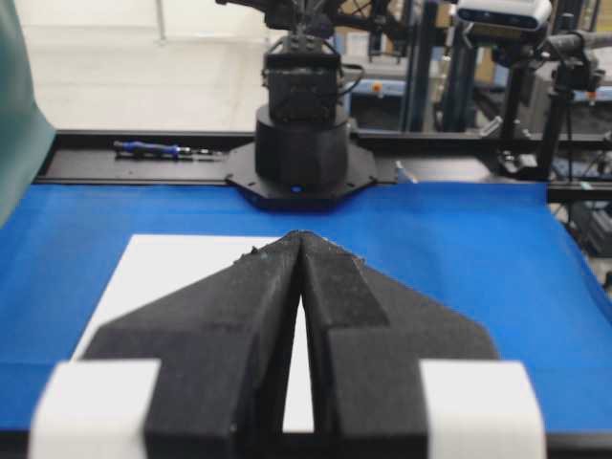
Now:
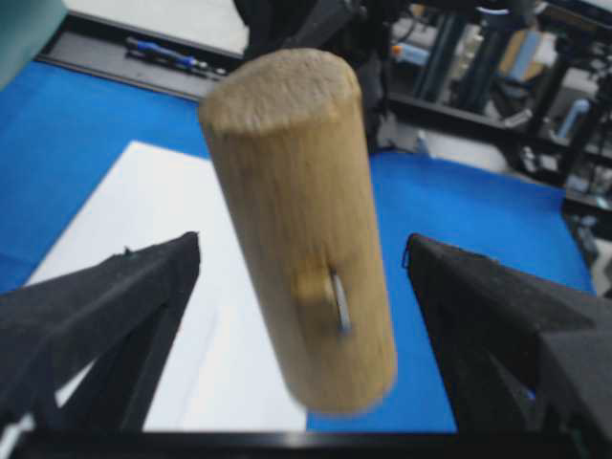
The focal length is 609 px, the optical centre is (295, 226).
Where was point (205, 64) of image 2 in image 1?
[188, 149]
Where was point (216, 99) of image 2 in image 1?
moved
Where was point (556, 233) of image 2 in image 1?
[546, 226]
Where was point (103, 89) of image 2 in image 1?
[99, 194]
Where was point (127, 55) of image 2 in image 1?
[117, 158]
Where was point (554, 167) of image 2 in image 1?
[534, 163]
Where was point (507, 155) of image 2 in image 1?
[486, 163]
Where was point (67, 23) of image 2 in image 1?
[58, 142]
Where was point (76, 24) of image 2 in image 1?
[67, 141]
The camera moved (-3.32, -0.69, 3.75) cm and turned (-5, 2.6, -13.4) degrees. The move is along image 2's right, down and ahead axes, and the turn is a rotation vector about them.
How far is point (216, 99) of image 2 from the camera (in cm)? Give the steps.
In image 1: it moved, so can't triangulate
Estimated depth ≈ 14.8 cm
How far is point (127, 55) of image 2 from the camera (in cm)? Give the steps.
In image 1: (117, 158)
Lens distortion: small
Without the rotation = (117, 158) rotated by (5, -2.6, 13.4) degrees = (111, 58)
Disparity in x = 111 − 127 = -16 px
Pixels from centre = 111 − 295 = -184 px
Depth = (focal length × move right − pixels from centre × move ahead) / disparity = (609 × (-3.32) − (-184) × 3.75) / (-16) = (-2021.88 − (-690)) / (-16) = -1331.88 / (-16) = 83.2 cm
